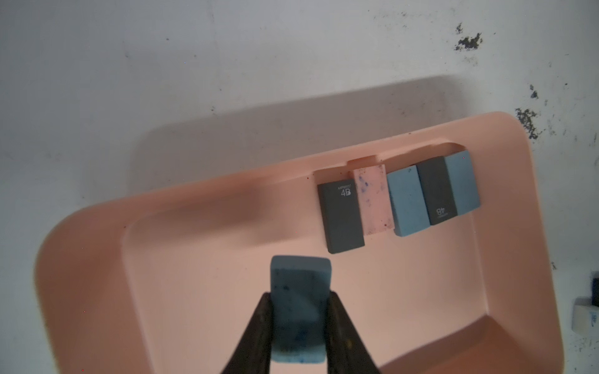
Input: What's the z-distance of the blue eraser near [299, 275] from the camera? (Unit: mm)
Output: 86 mm
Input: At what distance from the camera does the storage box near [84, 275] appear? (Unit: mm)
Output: 102 mm
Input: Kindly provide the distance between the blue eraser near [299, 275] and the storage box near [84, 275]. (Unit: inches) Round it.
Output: 4 in
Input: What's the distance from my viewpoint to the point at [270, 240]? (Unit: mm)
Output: 142 mm
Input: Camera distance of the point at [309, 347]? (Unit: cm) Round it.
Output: 9 cm
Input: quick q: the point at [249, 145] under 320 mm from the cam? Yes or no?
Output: yes
